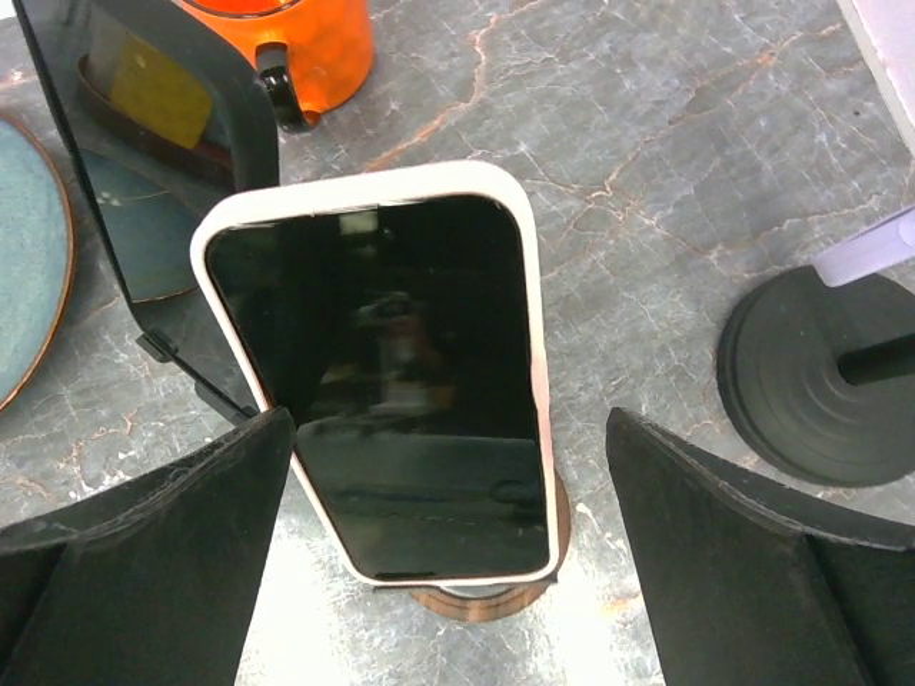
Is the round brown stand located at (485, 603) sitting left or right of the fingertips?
right
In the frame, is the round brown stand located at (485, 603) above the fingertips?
no
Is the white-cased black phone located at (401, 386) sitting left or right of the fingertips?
left
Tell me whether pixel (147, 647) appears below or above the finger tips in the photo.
below
